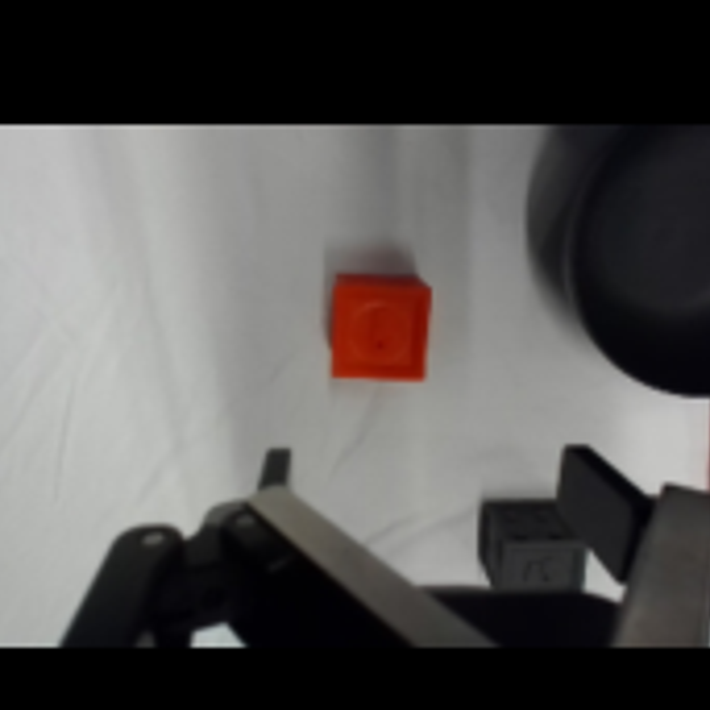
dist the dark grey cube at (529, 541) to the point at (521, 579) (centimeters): 3.0
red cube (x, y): (379, 325)
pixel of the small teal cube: Small teal cube not visible
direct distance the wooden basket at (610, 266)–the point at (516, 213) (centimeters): Not found
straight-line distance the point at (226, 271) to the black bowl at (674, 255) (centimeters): 28.7
